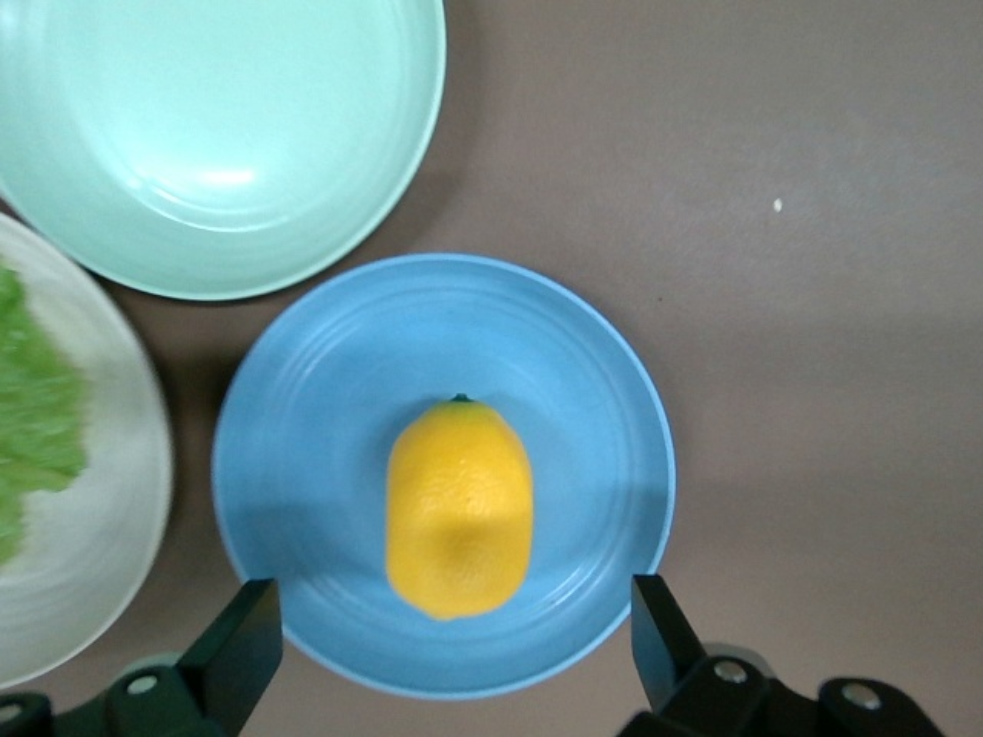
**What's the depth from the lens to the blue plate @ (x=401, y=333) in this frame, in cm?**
Around 25.7cm

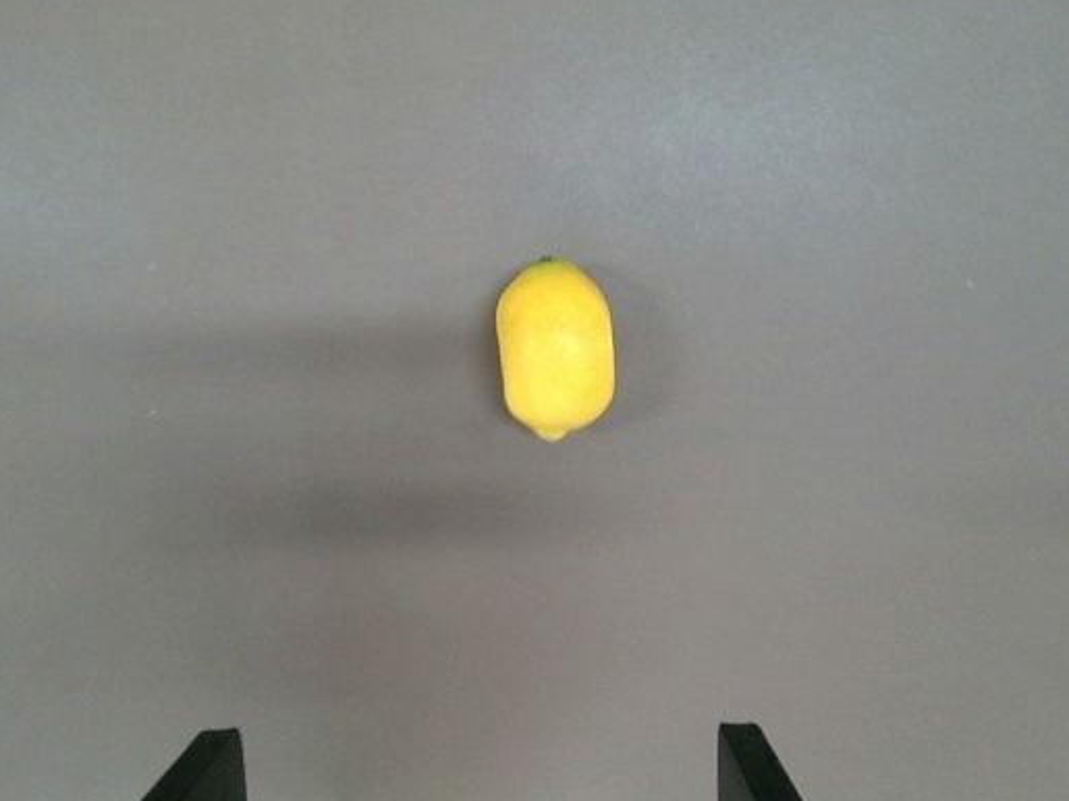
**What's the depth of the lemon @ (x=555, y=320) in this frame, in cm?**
Around 39.0cm

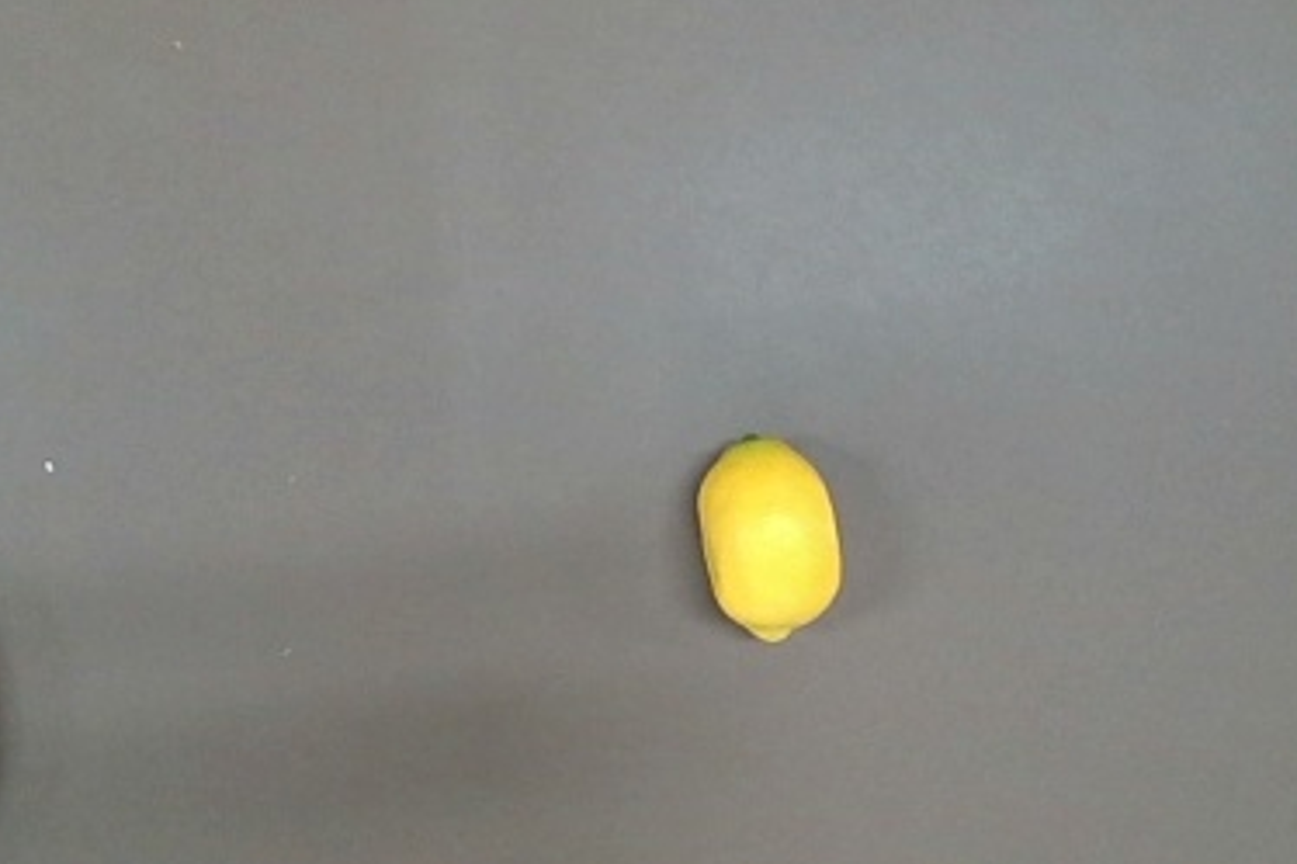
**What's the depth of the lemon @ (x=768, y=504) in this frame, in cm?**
Around 58.8cm

